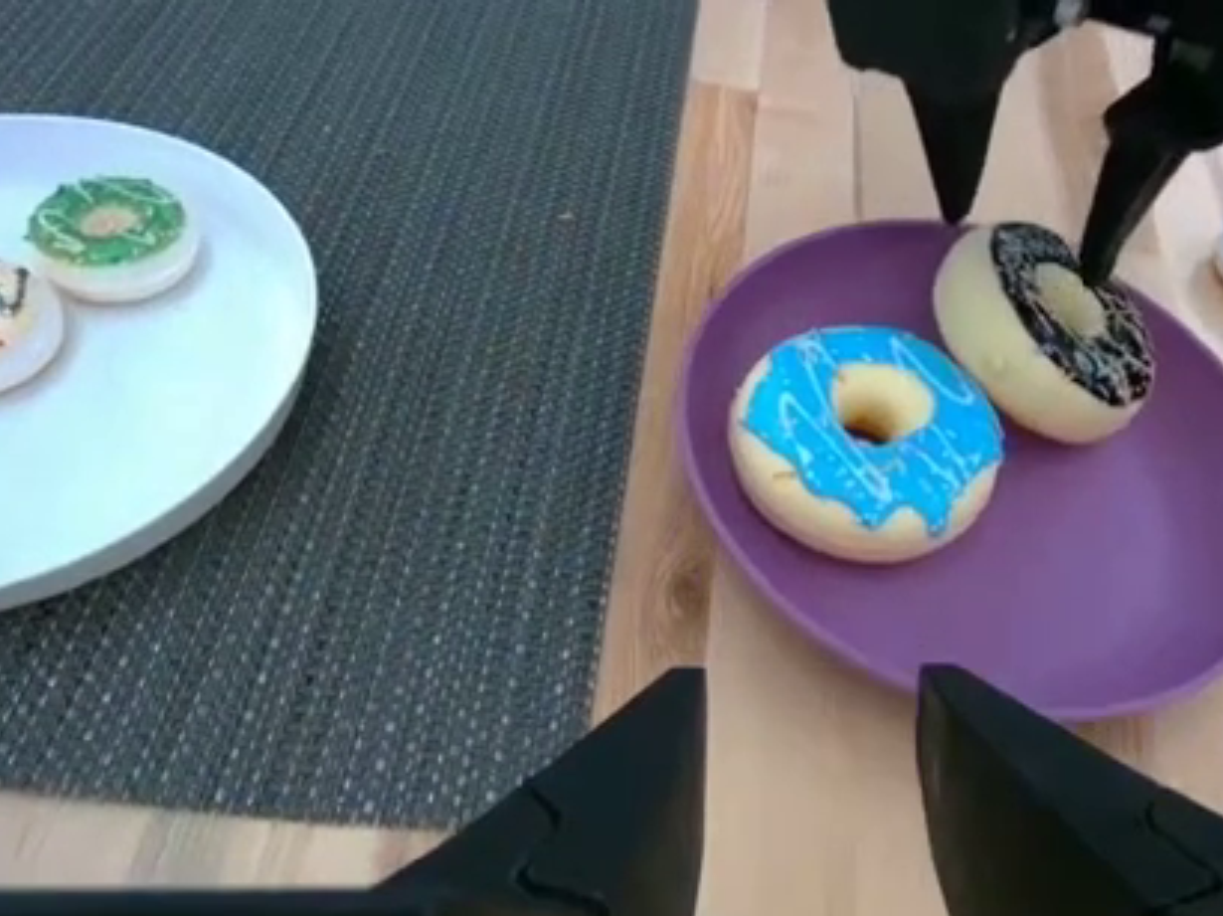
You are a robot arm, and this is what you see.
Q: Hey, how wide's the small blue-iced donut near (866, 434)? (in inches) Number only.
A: 3.2
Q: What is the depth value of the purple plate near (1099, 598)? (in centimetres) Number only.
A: 29.6
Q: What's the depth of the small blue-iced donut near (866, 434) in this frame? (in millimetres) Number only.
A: 303
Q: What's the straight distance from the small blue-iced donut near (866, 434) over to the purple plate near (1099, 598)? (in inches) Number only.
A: 3.4
